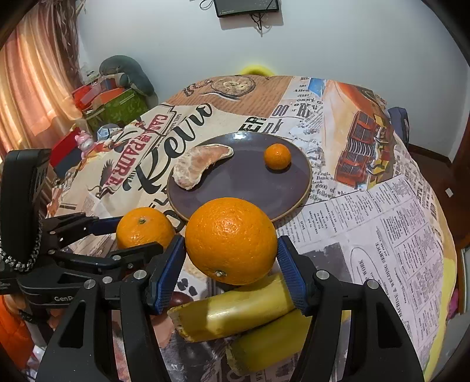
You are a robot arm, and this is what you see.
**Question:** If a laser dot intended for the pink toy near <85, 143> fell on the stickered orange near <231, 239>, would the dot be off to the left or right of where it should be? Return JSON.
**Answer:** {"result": "right"}

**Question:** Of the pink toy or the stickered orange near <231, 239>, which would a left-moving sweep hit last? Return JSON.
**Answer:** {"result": "the pink toy"}

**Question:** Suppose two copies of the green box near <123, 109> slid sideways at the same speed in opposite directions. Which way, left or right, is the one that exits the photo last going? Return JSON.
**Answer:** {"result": "right"}

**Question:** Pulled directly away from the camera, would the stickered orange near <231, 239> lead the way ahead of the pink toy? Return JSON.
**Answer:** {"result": "no"}

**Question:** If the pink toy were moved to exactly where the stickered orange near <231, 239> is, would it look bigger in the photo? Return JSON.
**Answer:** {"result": "yes"}

